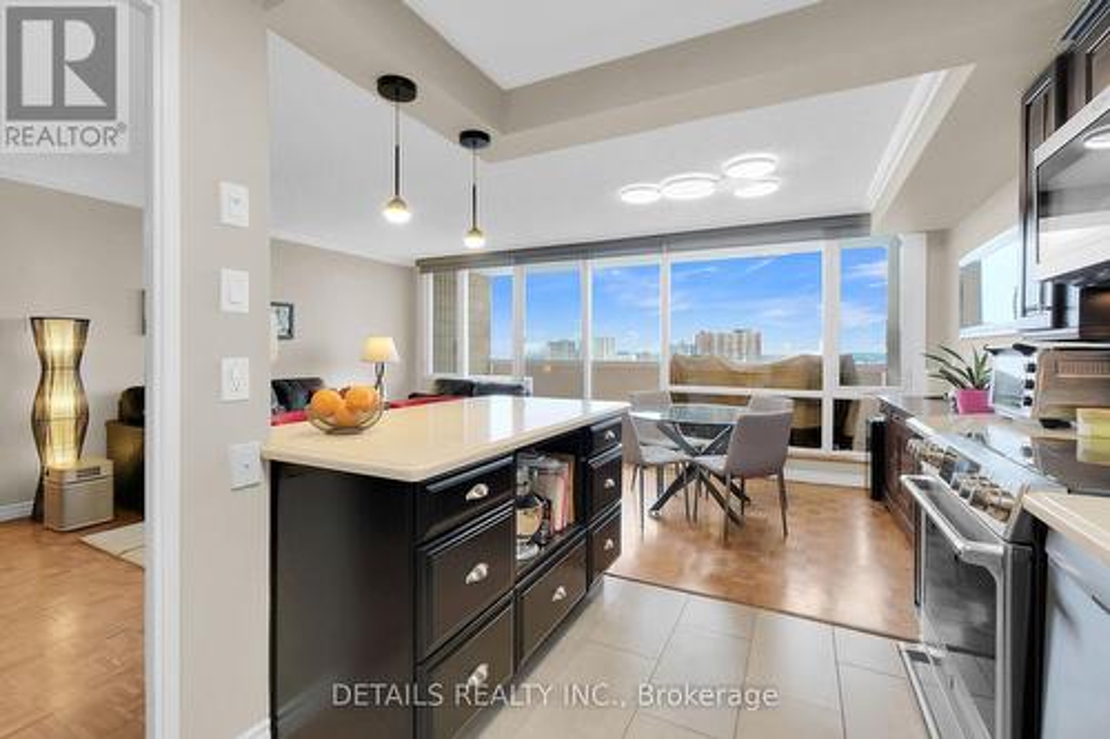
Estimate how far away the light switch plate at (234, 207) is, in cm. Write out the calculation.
Edges: (234, 182), (233, 226)
Physical size ≈ 12.4 cm
Apparent size = √((234 - 233)² + (226 - 182)²) = 44 px
Focal length ≈ 490 px
Distance = focal length · physical size / apparent size = 490 · 12.4 / 44 = 138.1 cm
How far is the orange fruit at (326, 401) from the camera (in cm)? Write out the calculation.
Edges: (309, 404), (344, 404)
Physical size ≈ 11.7 cm
Apparent size = 344 - 309 = 35 px
Distance = focal length · physical size / apparent size = 490 · 11.7 / 35 = 163.8 cm
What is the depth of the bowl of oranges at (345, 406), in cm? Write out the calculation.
Edges: (307, 413), (384, 406)
Physical size ≈ 25.9 cm
Apparent size = √((384 - 307)² + (413 - 406)²) = 77 px
Distance = focal length · physical size / apparent size = 490 · 25.9 / 77 = 164.8 cm
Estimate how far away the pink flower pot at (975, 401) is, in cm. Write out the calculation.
Edges: (955, 401), (990, 401)
Physical size ≈ 19.1 cm
Apparent size = 990 - 955 = 35 px
Distance = focal length · physical size / apparent size = 490 · 19.1 / 35 = 267.4 cm
